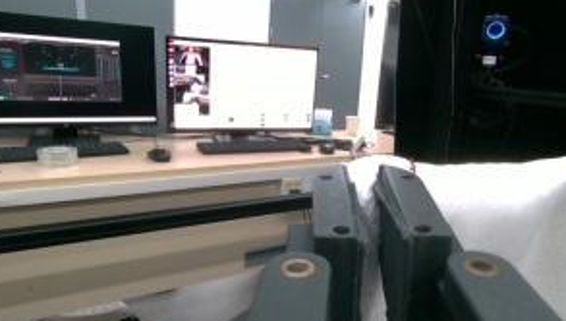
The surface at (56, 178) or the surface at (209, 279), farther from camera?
the surface at (209, 279)

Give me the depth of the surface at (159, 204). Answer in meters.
1.30 meters

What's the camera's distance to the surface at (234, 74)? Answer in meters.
1.70 meters

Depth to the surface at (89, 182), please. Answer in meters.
1.19 meters

